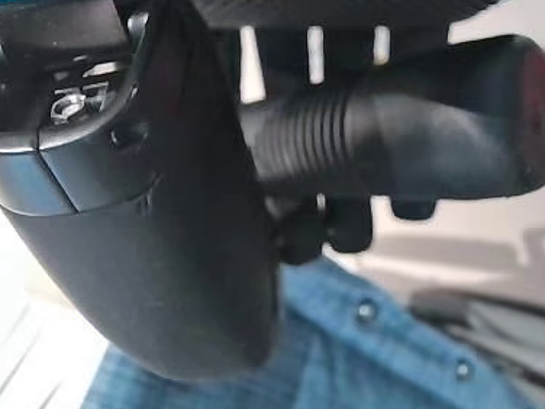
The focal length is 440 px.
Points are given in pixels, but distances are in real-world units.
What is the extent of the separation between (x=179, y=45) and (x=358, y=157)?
0.137 feet

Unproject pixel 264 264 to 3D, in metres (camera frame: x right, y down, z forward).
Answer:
(-0.001, 0.012, 0.087)

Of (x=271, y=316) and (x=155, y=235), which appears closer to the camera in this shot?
(x=155, y=235)

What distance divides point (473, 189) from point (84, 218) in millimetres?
66

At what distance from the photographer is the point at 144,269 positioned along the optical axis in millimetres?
70

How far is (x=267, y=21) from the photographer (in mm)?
78

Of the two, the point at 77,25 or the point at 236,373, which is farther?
the point at 236,373

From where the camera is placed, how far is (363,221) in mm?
121

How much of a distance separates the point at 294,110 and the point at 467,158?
38 millimetres

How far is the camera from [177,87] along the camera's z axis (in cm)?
6.1

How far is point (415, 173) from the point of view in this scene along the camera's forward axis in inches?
3.22

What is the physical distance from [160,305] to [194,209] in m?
0.020

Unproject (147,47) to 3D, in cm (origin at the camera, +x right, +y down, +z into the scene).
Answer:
(-1.7, -2.1, 5.8)

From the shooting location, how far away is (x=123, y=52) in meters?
0.062

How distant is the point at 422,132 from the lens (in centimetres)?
7.9

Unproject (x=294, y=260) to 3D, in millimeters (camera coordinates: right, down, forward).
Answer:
(6, 14, 111)

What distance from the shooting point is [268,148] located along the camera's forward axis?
0.325ft

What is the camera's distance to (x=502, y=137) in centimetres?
7.4

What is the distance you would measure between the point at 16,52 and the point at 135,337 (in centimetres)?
5.1

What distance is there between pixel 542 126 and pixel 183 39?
0.064 meters

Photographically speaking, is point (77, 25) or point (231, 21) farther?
point (231, 21)
